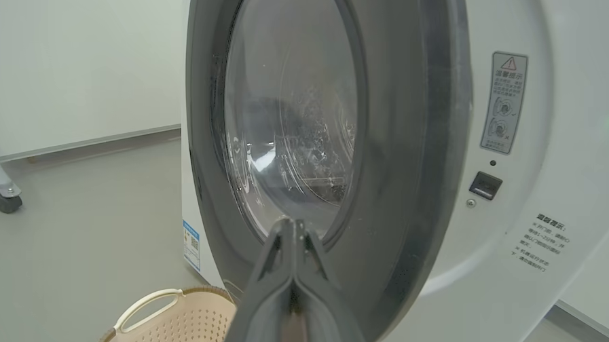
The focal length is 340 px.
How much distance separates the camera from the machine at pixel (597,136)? 236 mm.
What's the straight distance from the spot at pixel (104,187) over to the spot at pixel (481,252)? 1003 mm.
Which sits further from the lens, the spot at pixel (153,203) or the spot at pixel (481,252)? The spot at pixel (153,203).
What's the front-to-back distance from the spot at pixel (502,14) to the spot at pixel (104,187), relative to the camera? 691 mm.
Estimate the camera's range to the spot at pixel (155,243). 790 mm.
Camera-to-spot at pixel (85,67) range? 937 mm.
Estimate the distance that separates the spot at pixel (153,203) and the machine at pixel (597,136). 954 mm.
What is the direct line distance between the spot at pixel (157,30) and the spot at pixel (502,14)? 1052 mm.
